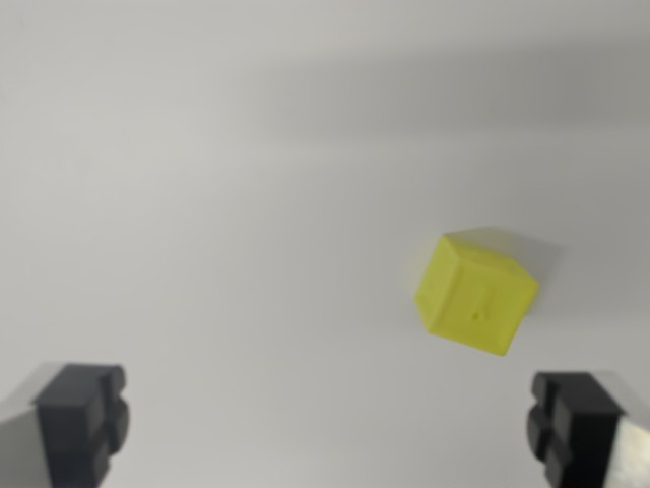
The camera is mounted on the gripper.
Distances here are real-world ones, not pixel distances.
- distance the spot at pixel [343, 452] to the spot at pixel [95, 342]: 8.4 in.
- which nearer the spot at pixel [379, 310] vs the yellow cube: The yellow cube.
